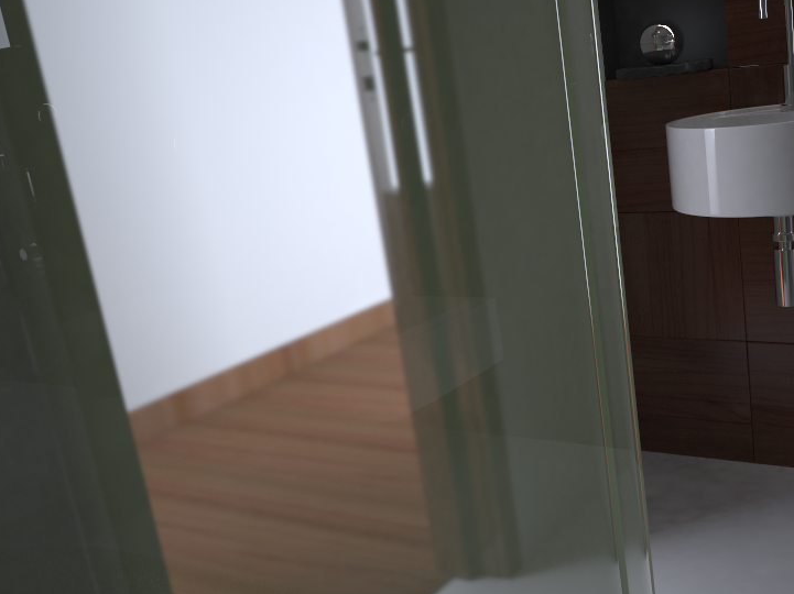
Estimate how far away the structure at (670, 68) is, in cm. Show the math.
Opposite edges: (616, 75), (712, 64)
Actual span ≈ 22.3 cm
Span in the image = √((712 − 616)² + (75 − 64)²) = 97 px
Focal length ≈ 980 px
Distance from the camera = focal length × actual span ÷ span in the image = 980 × 22.3 ÷ 97 = 225.3 cm
